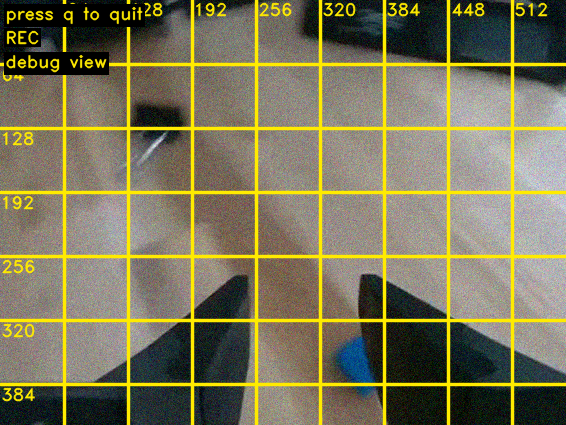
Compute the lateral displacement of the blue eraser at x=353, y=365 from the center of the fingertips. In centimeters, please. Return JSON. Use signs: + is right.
{"right_cm": 2.2}
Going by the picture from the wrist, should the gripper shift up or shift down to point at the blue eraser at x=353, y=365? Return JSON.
{"estimate": "down"}
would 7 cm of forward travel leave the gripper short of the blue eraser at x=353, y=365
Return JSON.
{"estimate": false}
